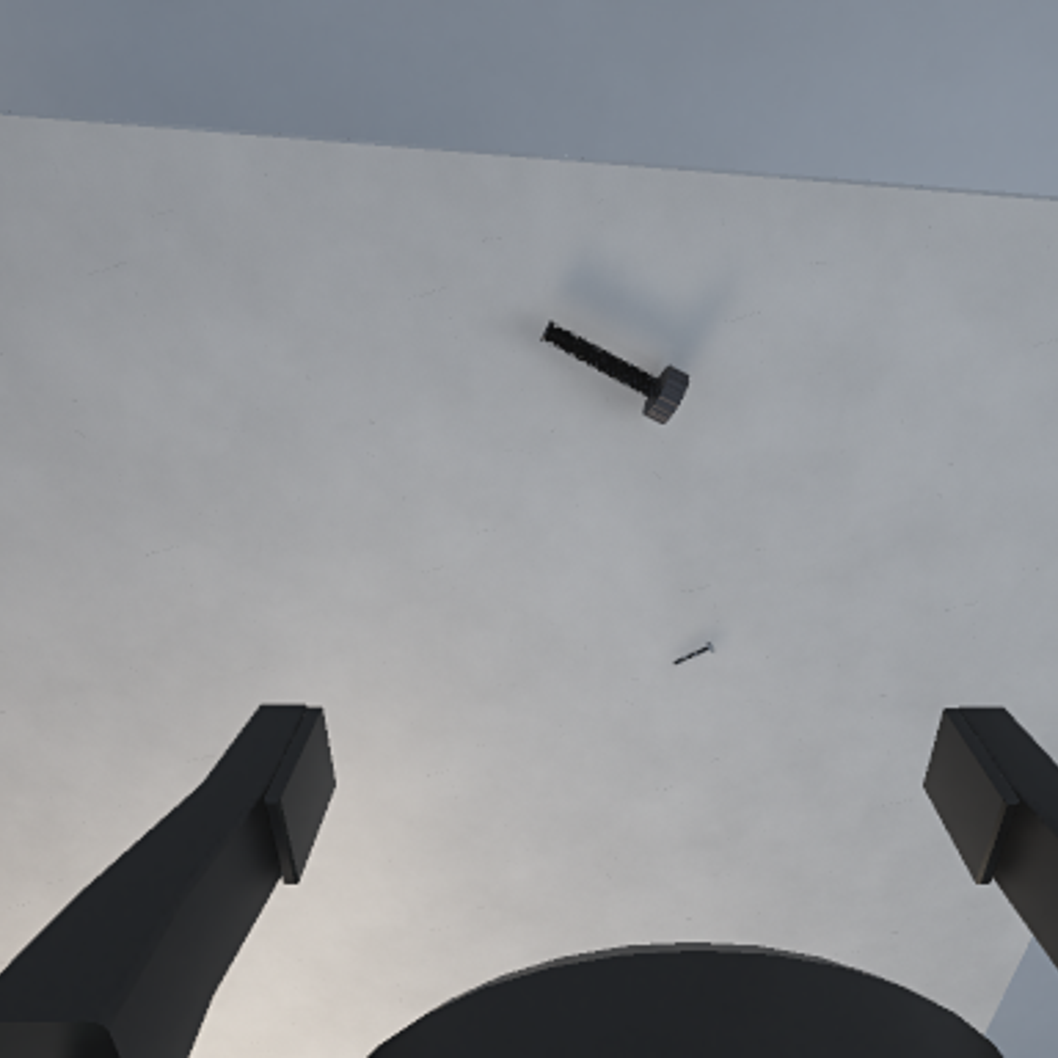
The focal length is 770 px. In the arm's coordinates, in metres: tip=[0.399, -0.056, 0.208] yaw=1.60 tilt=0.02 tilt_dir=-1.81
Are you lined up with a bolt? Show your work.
Bolt: at (629, 373)
Spot straight below the gripper: (608, 360)
Offset right in the picture ≈ 0.011 m
Offset up in the picture ≈ -0.006 m
Picture right, in the arm's axes = (cos(yaw), sin(yaw)) = (cos(1.60), sin(1.60)) = (-0.029, 1.000)
Picture up, in the arm's axes = (-sin(yaw), cos(yaw)) = (-1.000, -0.029)
Move = offset right · picture right + offset up · picture up = 0.011 · (-0.029, 1.000) + (-0.006) · (-1.000, -0.029) = (0.006, 0.011) m
Goal = tip + move = (0.399, -0.056) + (0.006, 0.011) = (0.405, -0.045) m
Distance to move = √(0.006² + 0.011²) = 0.013 m
Lined up (within 0.02 m)? 0.013 < 0.02, so yes
